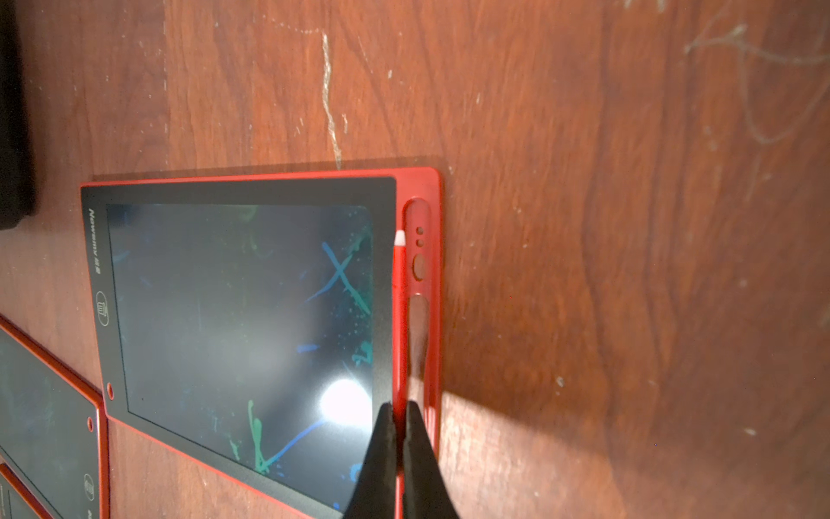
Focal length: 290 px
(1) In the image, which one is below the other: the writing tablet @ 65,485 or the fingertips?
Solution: the writing tablet @ 65,485
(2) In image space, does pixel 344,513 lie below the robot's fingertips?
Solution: yes
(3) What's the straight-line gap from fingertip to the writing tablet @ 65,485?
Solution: roughly 32.4 cm
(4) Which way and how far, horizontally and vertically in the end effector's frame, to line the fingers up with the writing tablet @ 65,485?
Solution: left 27.0 cm, down 16.7 cm
